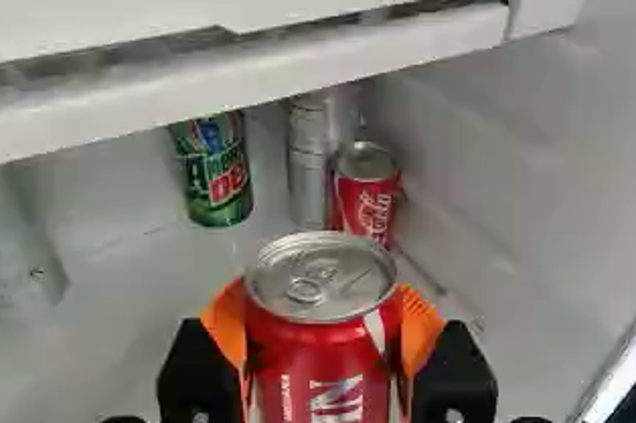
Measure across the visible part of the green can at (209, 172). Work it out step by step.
Actual size ≈ 5.4 cm
Opposite edges: (186, 178), (247, 164)
Size in the image = sqrt((247 - 186)^2 + (178 - 164)^2) = 63 px
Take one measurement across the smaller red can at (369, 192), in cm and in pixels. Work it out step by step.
Actual size ≈ 5.3 cm
Opposite edges: (332, 186), (398, 197)
Size in the image = sqrt((398 - 332)^2 + (197 - 186)^2) = 67 px
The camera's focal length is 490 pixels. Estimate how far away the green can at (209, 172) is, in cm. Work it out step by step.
Distance from the camera = focal length * actual size / size in the image = 490 * 5.4 / 63 = 42.0 cm
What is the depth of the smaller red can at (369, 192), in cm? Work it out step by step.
Distance from the camera = focal length * actual size / size in the image = 490 * 5.3 / 67 = 38.8 cm
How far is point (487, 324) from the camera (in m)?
0.370
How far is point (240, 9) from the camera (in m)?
0.143
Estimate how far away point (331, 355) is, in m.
0.152
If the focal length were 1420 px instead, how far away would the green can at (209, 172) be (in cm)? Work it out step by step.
Distance from the camera = focal length * actual size / size in the image = 1420 * 5.4 / 63 = 121.7 cm
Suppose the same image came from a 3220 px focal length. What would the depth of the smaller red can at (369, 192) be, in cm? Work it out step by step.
Distance from the camera = focal length * actual size / size in the image = 3220 * 5.3 / 67 = 254.7 cm
